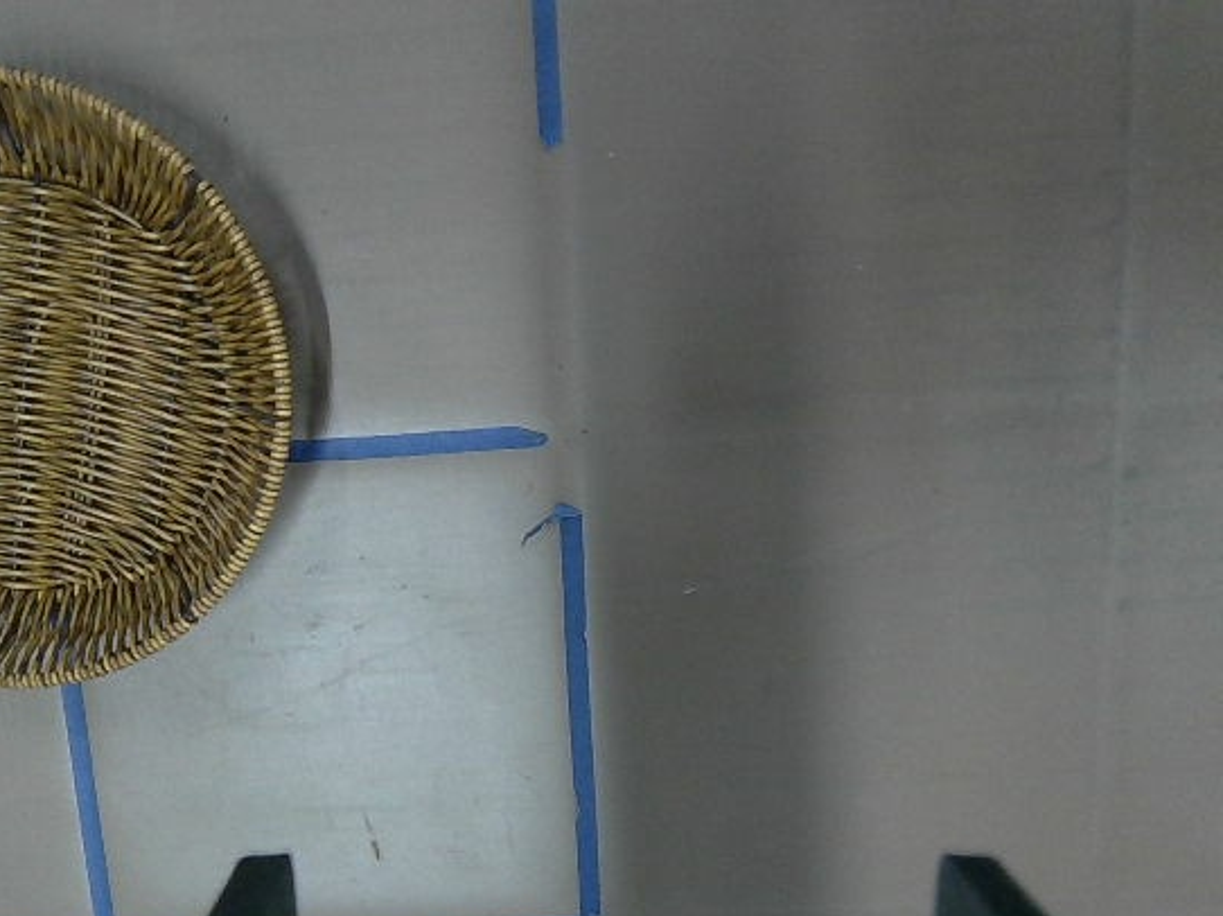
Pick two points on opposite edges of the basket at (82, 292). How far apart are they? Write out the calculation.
Real size ~ 25.3 cm
Edges: (36, 75), (36, 684)
Size in the image = 684 - 75 = 609 px
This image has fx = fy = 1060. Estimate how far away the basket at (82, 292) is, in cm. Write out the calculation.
Distance = focal length * real size / size in the image = 1060 * 25.3 / 609 = 44.0 cm
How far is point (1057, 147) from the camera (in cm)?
43.2
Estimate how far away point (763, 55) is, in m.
0.429
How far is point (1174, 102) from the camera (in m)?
0.426
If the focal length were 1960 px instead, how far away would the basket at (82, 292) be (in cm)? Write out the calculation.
Distance = focal length * real size / size in the image = 1960 * 25.3 / 609 = 81.4 cm
